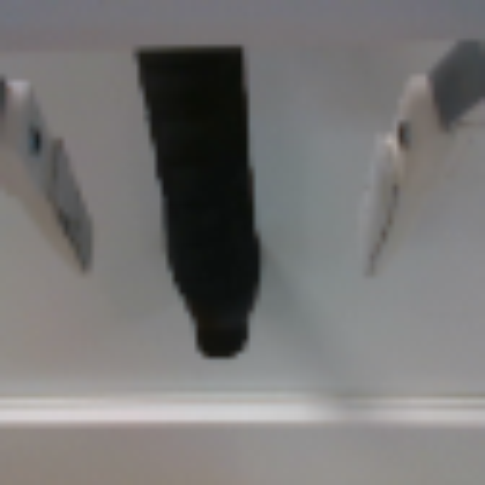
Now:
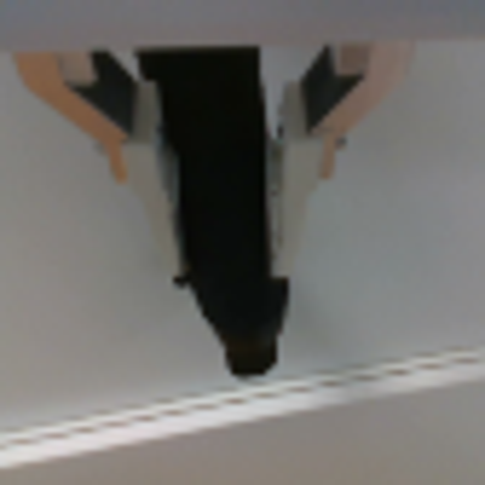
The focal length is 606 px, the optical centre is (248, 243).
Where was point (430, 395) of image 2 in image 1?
[255, 430]
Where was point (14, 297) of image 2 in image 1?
out of view
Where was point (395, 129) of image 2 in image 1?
hidden
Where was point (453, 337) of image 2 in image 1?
[286, 376]
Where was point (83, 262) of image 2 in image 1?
out of view
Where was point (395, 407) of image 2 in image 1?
[221, 436]
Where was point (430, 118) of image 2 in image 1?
hidden
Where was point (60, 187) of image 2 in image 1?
out of view
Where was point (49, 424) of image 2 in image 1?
out of view
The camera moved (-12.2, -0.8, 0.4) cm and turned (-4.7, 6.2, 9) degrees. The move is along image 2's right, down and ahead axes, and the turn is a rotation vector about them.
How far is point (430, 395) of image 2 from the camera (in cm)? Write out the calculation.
In image 1: (255, 430)
Lens distortion: small
With the camera's turn undone = (255, 430) rotated by (4.7, -6.2, -9) degrees = (215, 379)
Shift in x = 215 - 430 = -215 px
Pixels from centre = 215 - 248 = -33 px
Depth = (focal length * move right - pixels from centre * move ahead) / shift = (606 * (-12.2) - (-33) * 0.4) / (-215) = (-7393.2 - (-13.2)) / (-215) = -7380 / (-215) = 34.3 cm
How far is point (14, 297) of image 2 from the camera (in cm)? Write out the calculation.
In image 1: out of view, so can't triangulate
Depth by eye: about 28.2 cm
